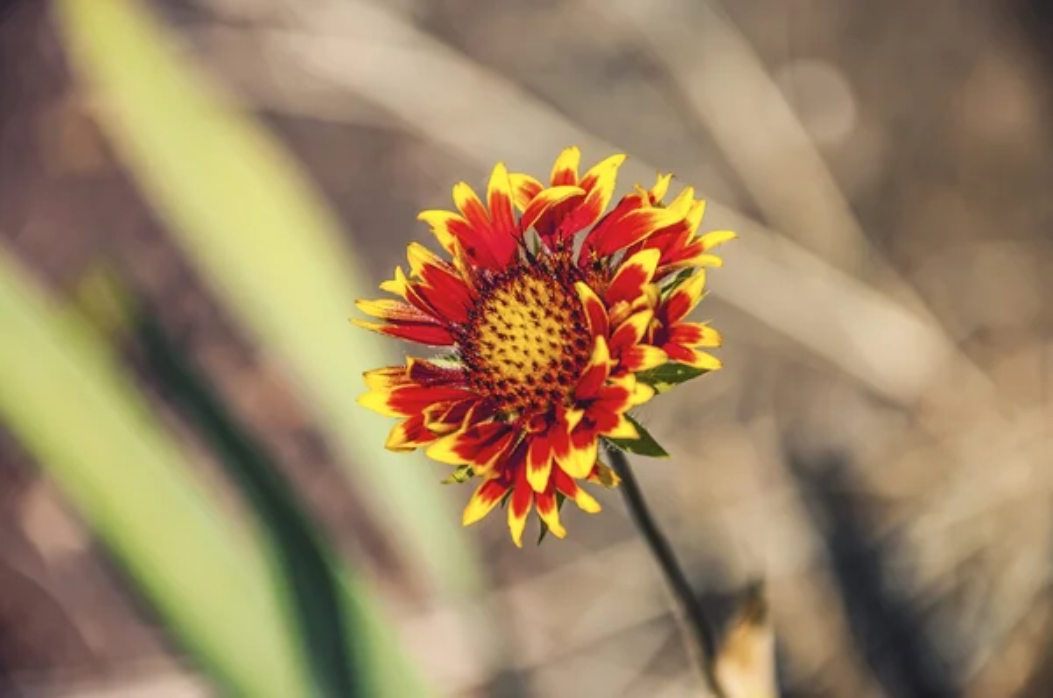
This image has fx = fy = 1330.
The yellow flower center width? 0.020 meters
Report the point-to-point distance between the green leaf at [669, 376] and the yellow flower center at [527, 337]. 0.027 meters
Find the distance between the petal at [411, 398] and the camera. 0.204 meters
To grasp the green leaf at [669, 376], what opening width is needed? 0.004 meters
